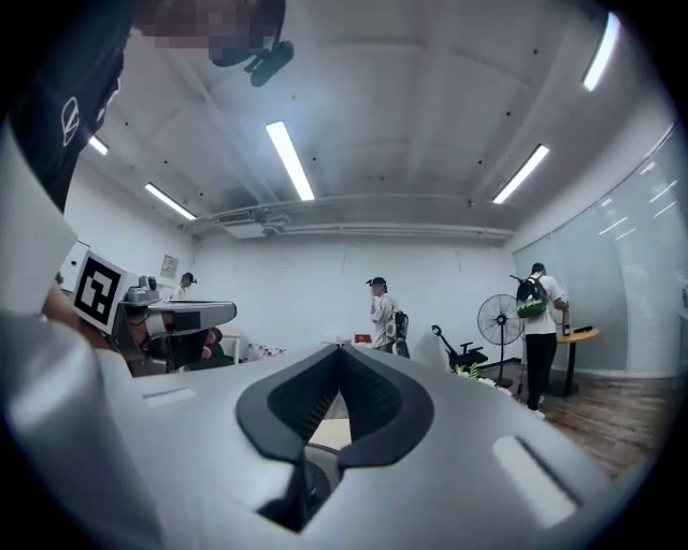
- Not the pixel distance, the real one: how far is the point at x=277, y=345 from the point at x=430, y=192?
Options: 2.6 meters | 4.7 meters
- 4.7 meters
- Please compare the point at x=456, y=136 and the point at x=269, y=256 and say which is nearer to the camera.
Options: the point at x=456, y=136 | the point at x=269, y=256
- the point at x=456, y=136
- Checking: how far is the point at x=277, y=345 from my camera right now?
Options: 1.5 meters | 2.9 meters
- 2.9 meters
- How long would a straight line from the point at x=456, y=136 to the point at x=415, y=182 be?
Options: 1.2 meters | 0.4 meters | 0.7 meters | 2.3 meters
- 1.2 meters
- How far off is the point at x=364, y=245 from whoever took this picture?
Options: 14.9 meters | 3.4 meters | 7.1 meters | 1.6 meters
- 3.4 meters
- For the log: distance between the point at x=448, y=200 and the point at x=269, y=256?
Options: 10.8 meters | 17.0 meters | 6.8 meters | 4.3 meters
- 4.3 meters
